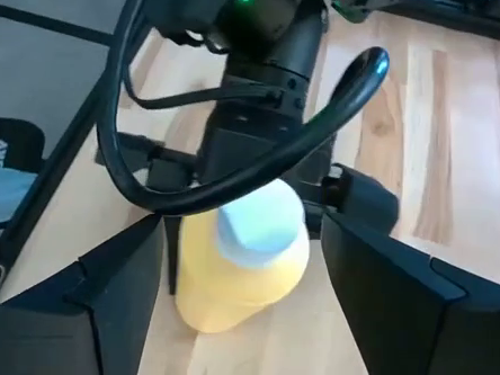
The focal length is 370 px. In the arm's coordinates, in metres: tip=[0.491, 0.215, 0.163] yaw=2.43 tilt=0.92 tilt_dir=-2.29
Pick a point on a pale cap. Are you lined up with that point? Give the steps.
Pale cap: pixel (255, 220)
Going straight down, the gripper lands at: (249, 244)
Offset right in the picture ≈ 0.003 m
Offset up in the picture ≈ 0.008 m
Picture right, in the arm's axes = (cos(yaw), sin(yaw)) = (cos(2.43), sin(2.43)) = (-0.757, 0.653)
Picture up, in the arm's axes = (-sin(yaw), cos(yaw)) = (-0.653, -0.757)
Move = offset right × picture right + offset up × picture up = 0.003 × (-0.757, 0.653) + 0.008 × (-0.653, -0.757) = (-0.007, -0.004) m
Target = tip + move = (0.491, 0.215) + (-0.007, -0.004) = (0.484, 0.211) m
Length of the move = √((-0.007)² + (-0.004)²) = 0.008 m
Lined up (within 0.02 m)? 0.008 < 0.02, so yes
